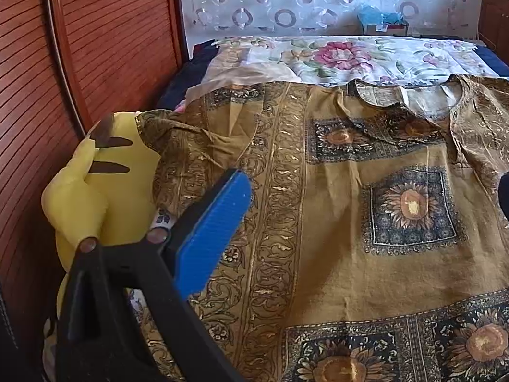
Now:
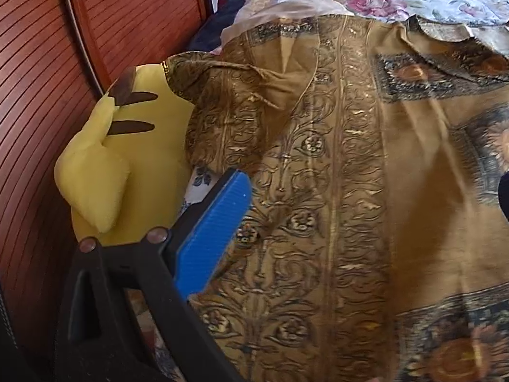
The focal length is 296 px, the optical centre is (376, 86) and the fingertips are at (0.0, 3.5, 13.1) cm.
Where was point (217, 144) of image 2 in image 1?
[174, 192]
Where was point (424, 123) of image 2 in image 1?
[338, 183]
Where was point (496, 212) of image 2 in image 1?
[386, 260]
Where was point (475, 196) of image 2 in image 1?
[362, 246]
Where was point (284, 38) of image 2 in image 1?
[234, 104]
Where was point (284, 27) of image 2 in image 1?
[235, 93]
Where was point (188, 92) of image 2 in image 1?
[156, 145]
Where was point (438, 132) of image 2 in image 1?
[349, 191]
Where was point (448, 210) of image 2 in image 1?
[338, 256]
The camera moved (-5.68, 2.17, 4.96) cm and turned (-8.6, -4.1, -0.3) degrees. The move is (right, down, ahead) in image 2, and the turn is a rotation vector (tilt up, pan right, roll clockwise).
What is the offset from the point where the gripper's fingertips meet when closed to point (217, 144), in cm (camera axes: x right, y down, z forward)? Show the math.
Same point in image 1: (174, 192)
Lens distortion: too large to triangulate
Depth ≈ 20.3 cm
Right of the camera ≈ -12.3 cm
Down from the camera ≈ 4.5 cm
From the fingertips = (right, down, depth) - fingertips = (-12.3, 4.5, 20.3) - (0.0, 3.5, 13.1) = (-12.3, 1.0, 7.2) cm
Between the fingers? no
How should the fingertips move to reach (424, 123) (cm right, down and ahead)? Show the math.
Same point in image 1: (338, 183)
Lens distortion: small
Corrected for the turn = (338, 183) rotated by (8.6, 4.1, 0.3) degrees = (360, 135)
Disparity in x = 360 - 424 = -64 px
Pixels from centre = 360 - 376 = -16 px
Depth = (focal length * move right - pixels from centre * move ahead) / disparity = (296 * (-5.68) - (-16) * 4.96) / (-64) = (-1681.28 - (-79.36)) / (-64) = -1601.92 / (-64) = 25.0 cm
Right of the camera = (x - centre x) * depth / focal length = (424 - 376) * 25.0 / 296 = 4.1 cm
Down from the camera = (y - centre y) * depth / focal length = (123 - 86) * 25.0 / 296 = 3.1 cm
From the fingertips = (right, down, depth) - fingertips = (4.1, 3.1, 25.0) - (0.0, 3.5, 13.1) = (4.1, -0.4, 11.9) cm
Between the fingers? no
